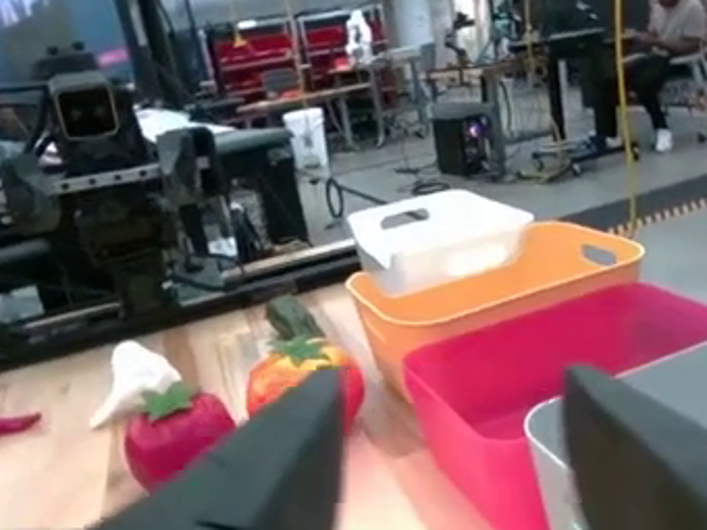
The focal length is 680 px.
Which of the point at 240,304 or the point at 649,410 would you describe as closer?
the point at 649,410

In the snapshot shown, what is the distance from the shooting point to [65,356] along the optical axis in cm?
72.0

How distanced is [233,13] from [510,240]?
4.843 meters

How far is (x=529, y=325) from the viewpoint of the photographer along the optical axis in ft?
1.442

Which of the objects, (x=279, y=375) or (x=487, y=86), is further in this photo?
(x=487, y=86)

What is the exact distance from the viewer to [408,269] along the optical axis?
1.892 feet

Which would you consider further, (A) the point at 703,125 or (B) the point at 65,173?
(A) the point at 703,125

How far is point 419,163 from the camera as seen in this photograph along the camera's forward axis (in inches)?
205.33

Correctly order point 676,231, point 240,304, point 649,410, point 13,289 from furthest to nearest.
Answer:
1. point 676,231
2. point 13,289
3. point 240,304
4. point 649,410

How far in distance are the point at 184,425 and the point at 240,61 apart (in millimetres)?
4924

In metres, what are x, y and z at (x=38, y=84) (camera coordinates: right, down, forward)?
(-0.247, -0.142, 0.547)

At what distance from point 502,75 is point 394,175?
1060mm

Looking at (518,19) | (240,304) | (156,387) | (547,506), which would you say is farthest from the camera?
(518,19)

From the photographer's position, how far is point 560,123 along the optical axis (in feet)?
16.049

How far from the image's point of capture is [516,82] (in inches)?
203.96

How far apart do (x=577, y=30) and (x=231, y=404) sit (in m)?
4.668

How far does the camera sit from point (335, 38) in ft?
16.848

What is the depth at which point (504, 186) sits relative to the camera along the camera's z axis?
190.75 inches

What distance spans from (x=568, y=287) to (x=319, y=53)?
496.9 centimetres

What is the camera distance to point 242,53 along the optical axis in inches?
196.90

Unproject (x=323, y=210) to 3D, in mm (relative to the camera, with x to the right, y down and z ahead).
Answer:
(-190, -353, 4490)

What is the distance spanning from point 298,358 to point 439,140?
4.776 meters

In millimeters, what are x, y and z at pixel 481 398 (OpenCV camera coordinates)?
(85, 88, 438)
